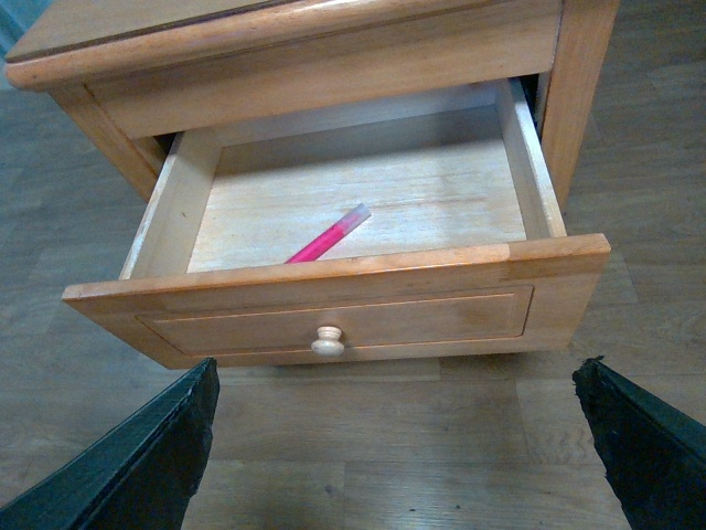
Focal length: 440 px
Please tell me the depth of the round knob seen at (328, 341) as seen from the camera. Answer in a sentence.
Answer:
It's 321 mm away.
What's the z-distance of the drawer seen at (332, 320) from the camera? Answer in a sentence.
Answer:
I'd estimate 319 mm.
Going by depth from the camera, is the point at (407, 239) the nearer one relative to the point at (522, 21)?
Answer:
no
which one is more distant the pink marker seen at (328, 234) or the point at (199, 330)
Tell me briefly.
Answer:
The pink marker seen at (328, 234), by depth.
Distance of the point at (94, 189) from the lens? Tell me briefly.
Answer:
1050 mm from the camera.
If you measured straight from the point at (407, 239) to the drawer seen at (332, 320) with a ruler, what would you get? Tell me briefly.
Answer:
Close to 130 mm.
I'm checking: the point at (268, 107) further than 500 mm from the camera?
Answer:
no
